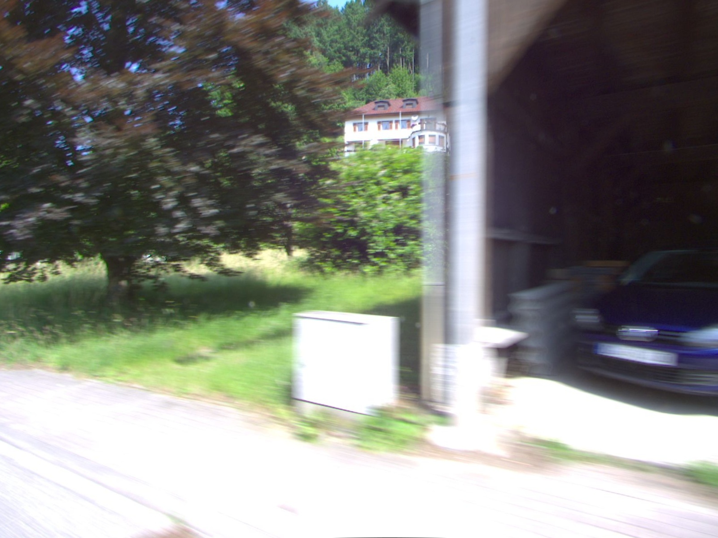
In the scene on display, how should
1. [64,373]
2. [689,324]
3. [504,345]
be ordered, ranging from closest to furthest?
[689,324]
[504,345]
[64,373]

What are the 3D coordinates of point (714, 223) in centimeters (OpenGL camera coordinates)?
(1169, 143, -1378)

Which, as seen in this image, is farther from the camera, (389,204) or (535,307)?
(389,204)

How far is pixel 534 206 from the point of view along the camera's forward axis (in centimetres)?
655

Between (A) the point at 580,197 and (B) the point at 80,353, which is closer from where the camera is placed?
(B) the point at 80,353

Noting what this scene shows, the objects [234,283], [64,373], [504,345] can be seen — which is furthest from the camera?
[234,283]

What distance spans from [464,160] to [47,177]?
6.63m

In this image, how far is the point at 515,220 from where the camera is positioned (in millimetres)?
5842

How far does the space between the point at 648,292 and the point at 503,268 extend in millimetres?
1645

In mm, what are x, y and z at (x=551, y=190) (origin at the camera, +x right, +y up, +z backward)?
(3279, 1281, -7330)

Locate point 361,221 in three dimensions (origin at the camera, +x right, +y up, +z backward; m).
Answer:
(0.13, 1.61, -15.78)

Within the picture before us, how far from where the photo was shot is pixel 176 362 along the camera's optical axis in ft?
22.6

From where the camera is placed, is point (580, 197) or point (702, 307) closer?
point (702, 307)

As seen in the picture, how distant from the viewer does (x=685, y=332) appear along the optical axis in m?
3.50

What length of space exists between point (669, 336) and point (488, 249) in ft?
6.47

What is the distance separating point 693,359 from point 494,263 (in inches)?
88.6

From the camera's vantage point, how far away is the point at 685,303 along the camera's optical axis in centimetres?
388

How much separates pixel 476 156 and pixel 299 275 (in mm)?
13489

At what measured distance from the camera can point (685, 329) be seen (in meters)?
3.56

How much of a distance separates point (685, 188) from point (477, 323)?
1449 centimetres

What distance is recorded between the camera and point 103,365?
21.6 feet

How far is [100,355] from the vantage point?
6.71m

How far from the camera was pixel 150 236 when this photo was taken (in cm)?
831
